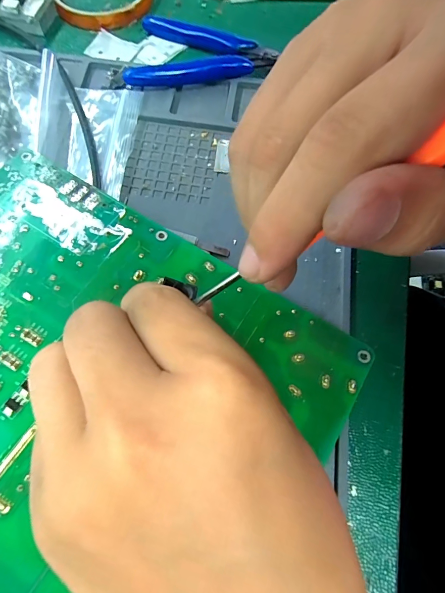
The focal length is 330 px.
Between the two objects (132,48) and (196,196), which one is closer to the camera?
(196,196)

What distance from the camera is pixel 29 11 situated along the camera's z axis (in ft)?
0.856

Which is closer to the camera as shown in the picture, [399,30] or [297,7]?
[399,30]

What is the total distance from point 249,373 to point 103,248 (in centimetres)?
12.2

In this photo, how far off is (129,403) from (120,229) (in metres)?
0.124

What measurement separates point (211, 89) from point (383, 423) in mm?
254

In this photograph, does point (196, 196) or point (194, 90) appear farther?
point (194, 90)

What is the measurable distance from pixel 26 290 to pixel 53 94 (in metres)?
0.168

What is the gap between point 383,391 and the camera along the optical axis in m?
0.179

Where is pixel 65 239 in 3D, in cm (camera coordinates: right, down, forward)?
(-8.1, -2.8, 16.7)

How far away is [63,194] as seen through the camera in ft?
0.585

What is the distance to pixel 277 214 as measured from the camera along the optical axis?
0.302ft

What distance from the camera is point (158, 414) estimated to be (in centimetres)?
6.6

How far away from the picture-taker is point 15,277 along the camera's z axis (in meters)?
0.154

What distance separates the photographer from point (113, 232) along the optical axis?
171 millimetres

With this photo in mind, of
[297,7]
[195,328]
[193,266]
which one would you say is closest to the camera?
[195,328]

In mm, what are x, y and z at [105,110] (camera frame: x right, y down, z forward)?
(-84, -130, 239)

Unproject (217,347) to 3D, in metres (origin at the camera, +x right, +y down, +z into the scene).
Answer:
(-0.001, 0.013, 0.079)

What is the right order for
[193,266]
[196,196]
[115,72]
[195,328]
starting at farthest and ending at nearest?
[115,72] → [196,196] → [193,266] → [195,328]

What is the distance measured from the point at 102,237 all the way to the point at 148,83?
14.3 centimetres

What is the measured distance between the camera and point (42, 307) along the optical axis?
0.488 feet

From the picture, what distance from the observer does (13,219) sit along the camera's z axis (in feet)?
0.550

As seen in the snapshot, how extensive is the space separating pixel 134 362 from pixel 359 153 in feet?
0.234
